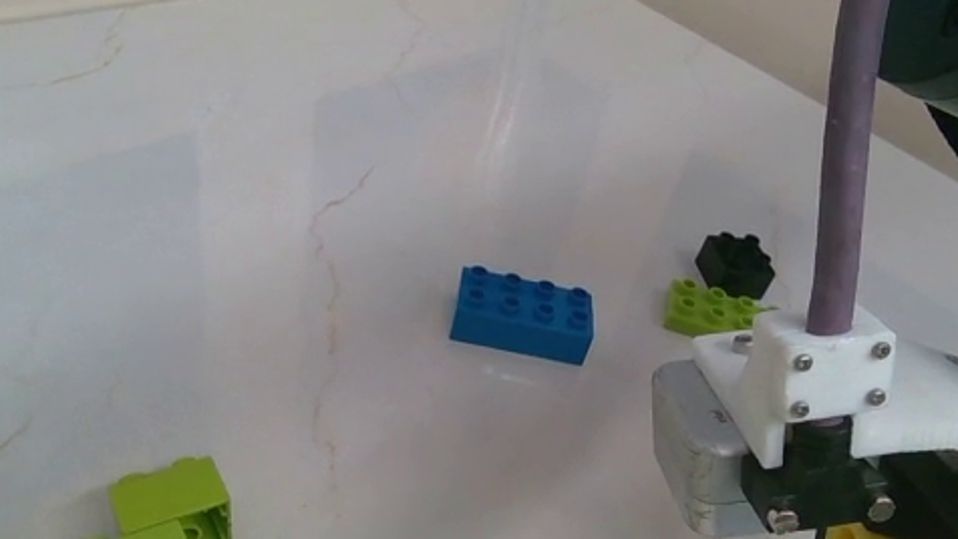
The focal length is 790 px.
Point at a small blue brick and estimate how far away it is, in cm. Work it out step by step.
Pixel: (506, 312)
Edge pixels: (458, 301), (592, 328)
Size in pixels = √((592 - 458)² + (328 - 301)²) = 137 px
Physical size ≈ 6.2 cm
Depth = focal length · physical size / size in pixels = 790 · 6.2 / 137 = 35.8 cm
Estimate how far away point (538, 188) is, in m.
0.469
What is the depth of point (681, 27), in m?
0.708
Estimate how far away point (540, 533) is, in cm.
30.2
